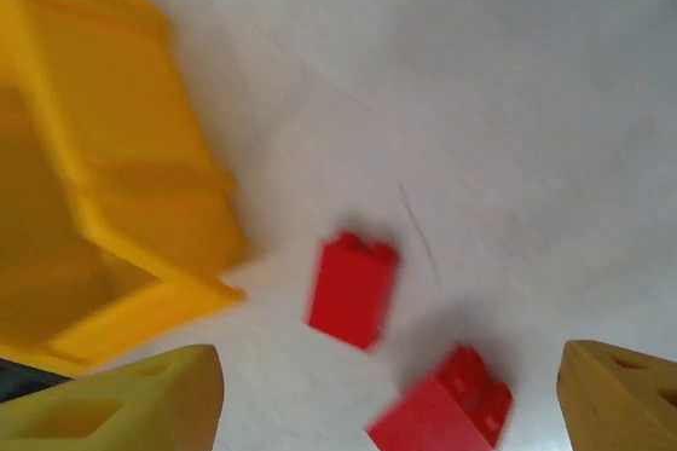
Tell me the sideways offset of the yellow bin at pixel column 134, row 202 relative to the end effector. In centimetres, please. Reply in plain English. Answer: Roughly 9.5 centimeters to the left for the yellow bin.
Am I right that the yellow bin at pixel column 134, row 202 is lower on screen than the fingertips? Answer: No.
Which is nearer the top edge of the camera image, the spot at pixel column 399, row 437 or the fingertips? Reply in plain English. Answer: The fingertips are closer to the top edge than the spot at pixel column 399, row 437.
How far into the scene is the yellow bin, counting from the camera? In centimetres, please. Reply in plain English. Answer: 17.8 centimeters.
